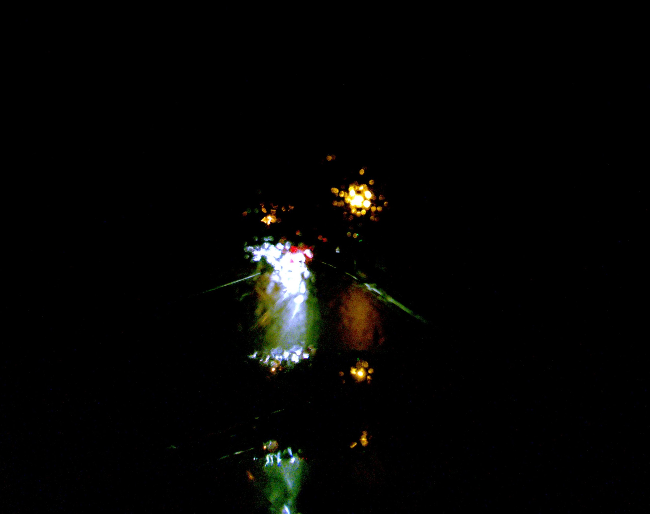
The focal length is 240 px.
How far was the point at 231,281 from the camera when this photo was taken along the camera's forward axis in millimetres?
14551

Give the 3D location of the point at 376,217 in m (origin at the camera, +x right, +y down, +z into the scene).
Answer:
(6.84, -5.46, 35.76)

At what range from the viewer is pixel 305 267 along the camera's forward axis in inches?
1131

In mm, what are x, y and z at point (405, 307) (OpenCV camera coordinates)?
(2172, 1455, 6979)

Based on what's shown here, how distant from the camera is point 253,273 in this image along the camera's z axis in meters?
19.4

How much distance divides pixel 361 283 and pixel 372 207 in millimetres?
25049

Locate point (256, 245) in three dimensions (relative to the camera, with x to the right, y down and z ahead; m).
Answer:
(-7.79, -1.09, 25.95)

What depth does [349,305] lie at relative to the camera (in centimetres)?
747

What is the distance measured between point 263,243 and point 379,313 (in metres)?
21.7

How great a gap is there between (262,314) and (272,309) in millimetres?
503

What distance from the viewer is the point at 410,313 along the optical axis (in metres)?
6.37

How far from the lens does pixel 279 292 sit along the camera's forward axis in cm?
1016

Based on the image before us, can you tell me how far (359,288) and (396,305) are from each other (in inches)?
155

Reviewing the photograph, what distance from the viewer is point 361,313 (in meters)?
6.28

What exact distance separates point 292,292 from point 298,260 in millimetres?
18610

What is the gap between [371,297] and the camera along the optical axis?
8624 millimetres

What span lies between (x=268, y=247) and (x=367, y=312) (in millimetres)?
21384

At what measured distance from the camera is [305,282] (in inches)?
546
